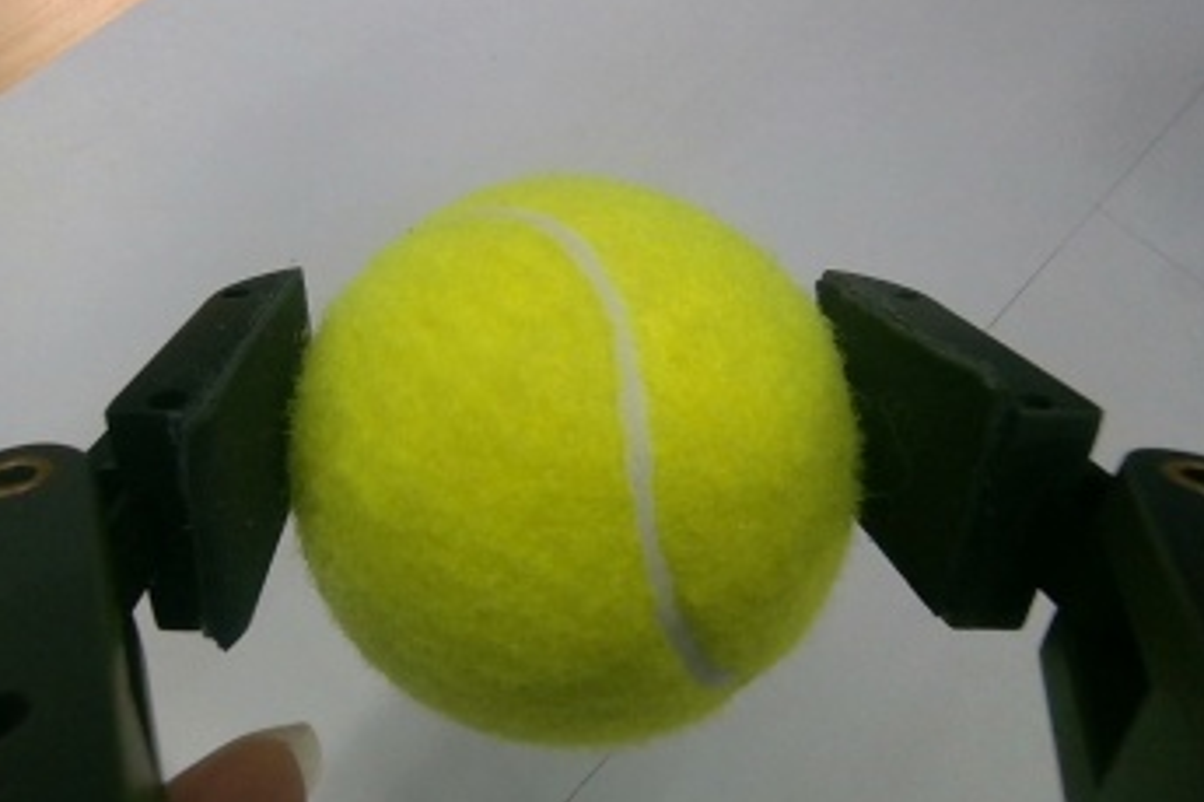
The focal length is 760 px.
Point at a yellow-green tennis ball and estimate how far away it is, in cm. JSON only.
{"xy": [575, 460], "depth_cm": 7.7}
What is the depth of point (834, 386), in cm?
9.1
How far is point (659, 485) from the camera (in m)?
0.077
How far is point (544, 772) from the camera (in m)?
0.200
